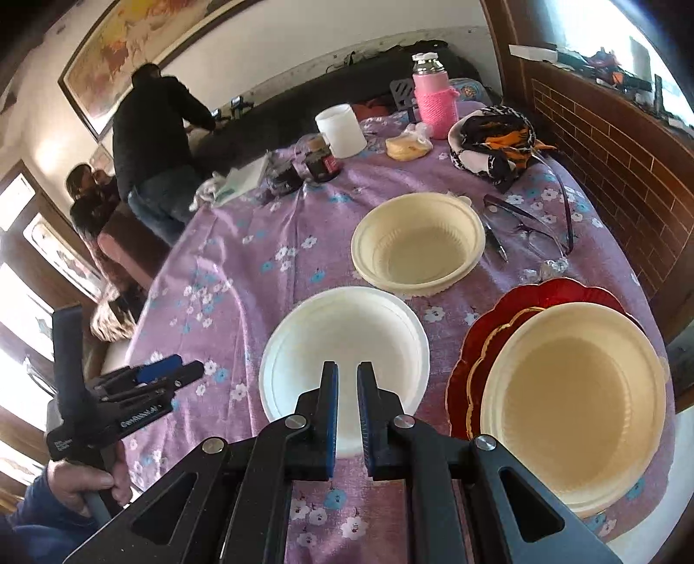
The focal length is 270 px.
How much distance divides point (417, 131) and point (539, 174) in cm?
23.8

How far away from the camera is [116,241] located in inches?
41.17

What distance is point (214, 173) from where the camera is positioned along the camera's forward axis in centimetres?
73.4

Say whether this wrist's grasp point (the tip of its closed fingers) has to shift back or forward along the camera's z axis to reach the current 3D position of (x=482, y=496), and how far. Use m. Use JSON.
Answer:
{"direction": "back", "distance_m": 0.082}

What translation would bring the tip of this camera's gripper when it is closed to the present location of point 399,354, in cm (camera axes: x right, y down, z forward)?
(4.6, 0.9, 8.4)

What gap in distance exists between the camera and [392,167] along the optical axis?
43.7 centimetres

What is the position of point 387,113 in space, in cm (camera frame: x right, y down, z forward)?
(21.7, -88.3, 103.6)

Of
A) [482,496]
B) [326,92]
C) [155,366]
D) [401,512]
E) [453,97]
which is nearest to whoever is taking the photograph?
[482,496]

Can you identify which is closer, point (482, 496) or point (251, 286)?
point (482, 496)

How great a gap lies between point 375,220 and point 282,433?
28.5 cm

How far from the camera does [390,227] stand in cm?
32.4

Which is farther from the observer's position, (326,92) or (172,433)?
(326,92)

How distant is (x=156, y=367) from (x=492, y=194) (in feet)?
1.571

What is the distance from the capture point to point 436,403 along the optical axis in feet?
0.700

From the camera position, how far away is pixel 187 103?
2.759 feet

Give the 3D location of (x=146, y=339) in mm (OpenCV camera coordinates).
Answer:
(-411, 85, 444)

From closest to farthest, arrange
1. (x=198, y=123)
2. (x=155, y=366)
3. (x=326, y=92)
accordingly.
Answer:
(x=155, y=366), (x=198, y=123), (x=326, y=92)

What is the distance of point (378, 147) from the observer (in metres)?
0.507

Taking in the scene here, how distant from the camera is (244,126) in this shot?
132.3cm

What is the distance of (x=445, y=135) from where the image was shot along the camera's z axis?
0.423m

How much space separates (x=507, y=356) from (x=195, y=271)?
1.836 ft

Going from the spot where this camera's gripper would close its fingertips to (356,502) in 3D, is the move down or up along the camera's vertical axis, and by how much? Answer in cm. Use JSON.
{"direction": "down", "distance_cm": 13.6}

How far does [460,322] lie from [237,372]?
0.892 feet

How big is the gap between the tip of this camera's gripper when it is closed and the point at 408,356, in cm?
9.2

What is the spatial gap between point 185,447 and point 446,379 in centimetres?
33.2

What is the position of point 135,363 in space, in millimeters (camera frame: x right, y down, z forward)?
(-426, 133, 415)

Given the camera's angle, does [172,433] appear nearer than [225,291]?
Yes
